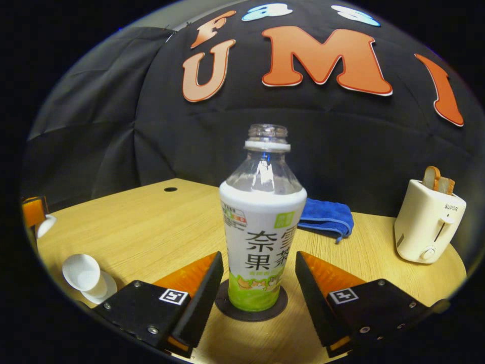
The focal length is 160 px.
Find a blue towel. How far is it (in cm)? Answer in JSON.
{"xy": [327, 216], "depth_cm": 33.6}
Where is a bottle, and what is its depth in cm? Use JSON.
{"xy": [263, 195], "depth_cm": 9.1}
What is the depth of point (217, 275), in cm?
11.9
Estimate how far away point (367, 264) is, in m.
0.213
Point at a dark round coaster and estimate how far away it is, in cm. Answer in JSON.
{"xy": [221, 305], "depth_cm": 13.8}
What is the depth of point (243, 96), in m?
0.449
